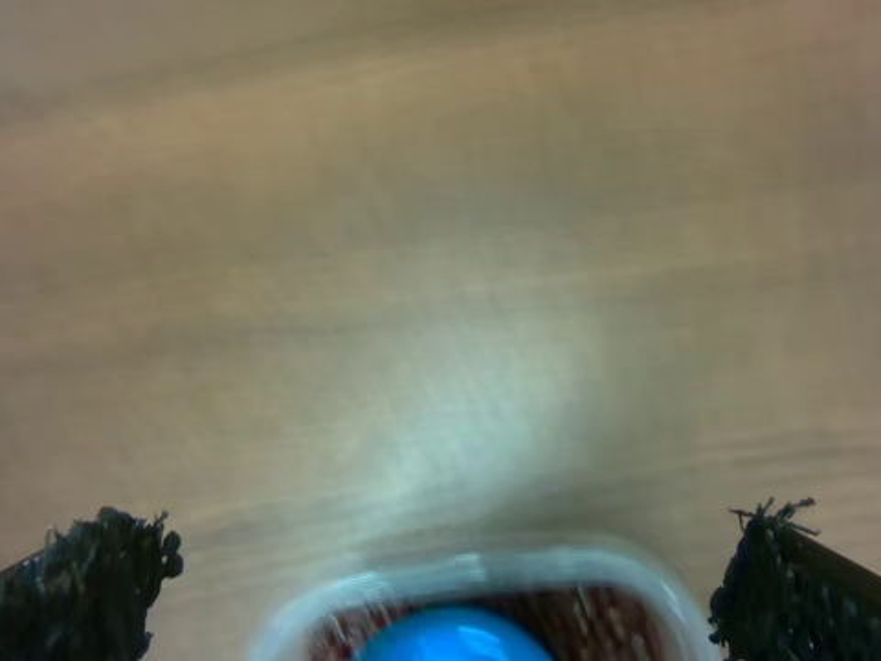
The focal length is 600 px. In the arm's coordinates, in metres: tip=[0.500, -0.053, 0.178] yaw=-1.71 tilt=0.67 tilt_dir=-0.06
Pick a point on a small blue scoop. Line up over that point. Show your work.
Small blue scoop: at (448, 634)
Going straight down, the gripper lands at: (477, 499)
Gap right in the image ≈ -0.008 m
Gap up in the image ≈ -0.039 m
Image right, in the arm's axes = (cos(yaw), sin(yaw)) = (cos(-1.71), sin(-1.71)) = (-0.139, -0.990)
Image up, in the arm's axes = (-sin(yaw), cos(yaw)) = (0.990, -0.139)
Move = gap right × image right + gap up × image up = -0.008 × (-0.139, -0.990) + (-0.039) × (0.990, -0.139) = (-0.037, 0.013) m
Target = tip + move = (0.500, -0.053) + (-0.037, 0.013) = (0.463, -0.040) m
Distance to move = √((-0.037)² + 0.013²) = 0.039 m
Lined up before moving (within 0.02 m)? 0.039 ≥ 0.02, so no
